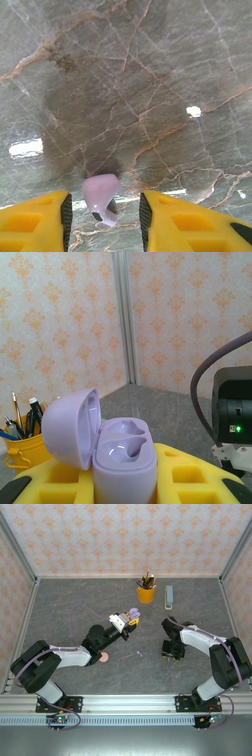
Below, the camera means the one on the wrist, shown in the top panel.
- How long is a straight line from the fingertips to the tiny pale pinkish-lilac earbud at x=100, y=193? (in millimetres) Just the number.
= 8
